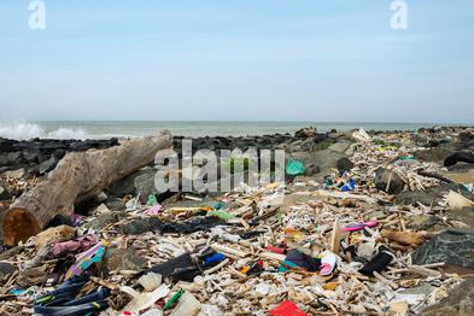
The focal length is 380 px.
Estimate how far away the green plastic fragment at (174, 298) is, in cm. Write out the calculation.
Edge pixels: (182, 290), (163, 309)
Physical size ≈ 28.3 cm
Size in pixels = √((182 − 163)² + (309 − 290)²) = 27 px
Depth = focal length × physical size ÷ size in pixels = 380 × 28.3 ÷ 27 = 398.3 cm
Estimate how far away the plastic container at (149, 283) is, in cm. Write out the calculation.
Edge pixels: (137, 281), (162, 281)
Physical size ≈ 29.0 cm
Size in pixels = 162 − 137 = 25 px
Depth = focal length × physical size ÷ size in pixels = 380 × 29.0 ÷ 25 = 440.8 cm
